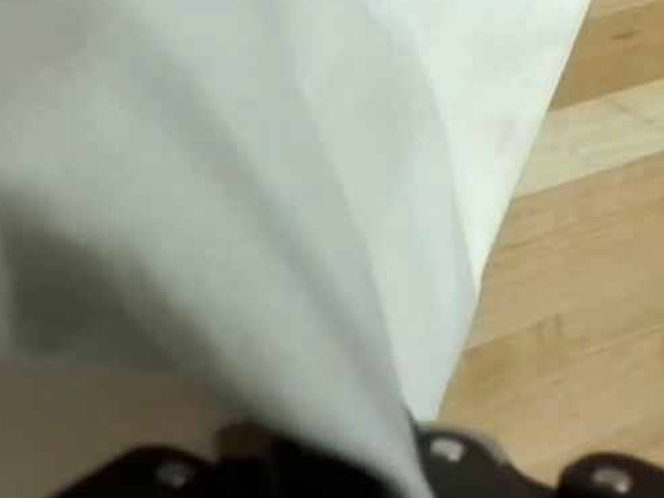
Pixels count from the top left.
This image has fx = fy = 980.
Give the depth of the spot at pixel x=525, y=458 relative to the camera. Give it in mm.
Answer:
383
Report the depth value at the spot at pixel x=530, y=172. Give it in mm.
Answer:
321
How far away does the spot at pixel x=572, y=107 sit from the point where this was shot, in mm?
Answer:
320
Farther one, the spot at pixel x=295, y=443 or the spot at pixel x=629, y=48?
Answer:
spot at pixel x=629, y=48
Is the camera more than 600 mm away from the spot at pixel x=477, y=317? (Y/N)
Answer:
N.
